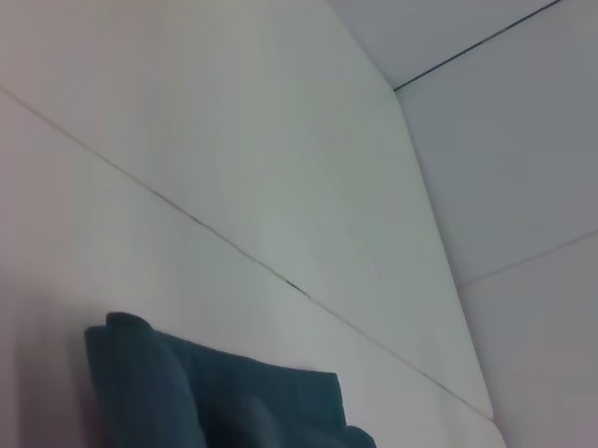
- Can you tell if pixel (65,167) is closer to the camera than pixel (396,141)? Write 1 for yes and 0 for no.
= 1
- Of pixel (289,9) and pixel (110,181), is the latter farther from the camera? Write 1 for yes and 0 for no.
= 0
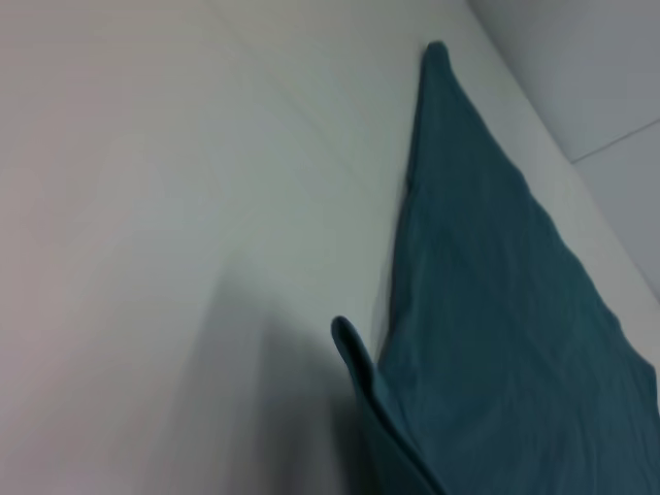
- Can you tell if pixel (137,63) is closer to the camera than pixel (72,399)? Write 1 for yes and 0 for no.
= 0
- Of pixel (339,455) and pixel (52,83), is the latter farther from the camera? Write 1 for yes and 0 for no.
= 0
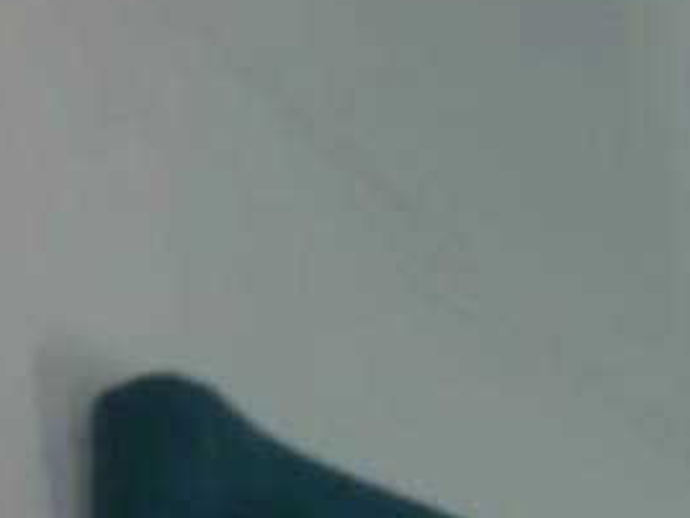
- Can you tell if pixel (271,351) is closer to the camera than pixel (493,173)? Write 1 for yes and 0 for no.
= 1
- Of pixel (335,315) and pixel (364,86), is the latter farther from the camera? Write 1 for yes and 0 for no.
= 1
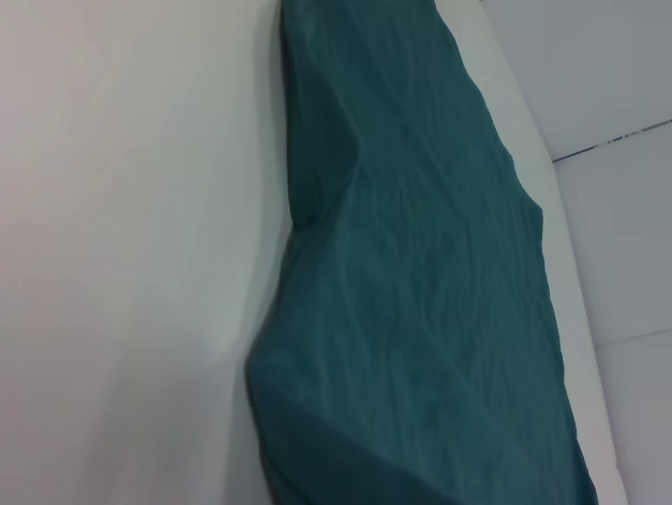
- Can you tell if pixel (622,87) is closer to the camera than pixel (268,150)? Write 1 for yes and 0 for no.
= 0
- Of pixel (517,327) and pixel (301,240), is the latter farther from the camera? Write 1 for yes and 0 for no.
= 0
